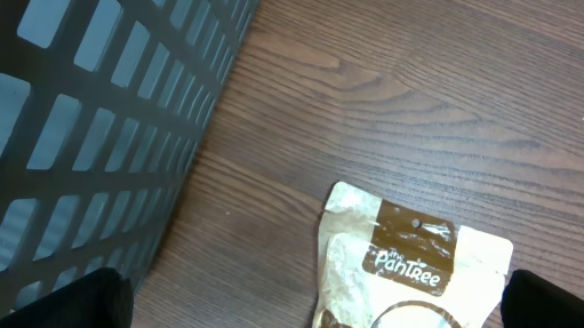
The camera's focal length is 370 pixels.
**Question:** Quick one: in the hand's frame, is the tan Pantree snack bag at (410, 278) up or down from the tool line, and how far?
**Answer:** 14.5 centimetres down

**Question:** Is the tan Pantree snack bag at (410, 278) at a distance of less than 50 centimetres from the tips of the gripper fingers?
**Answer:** Yep

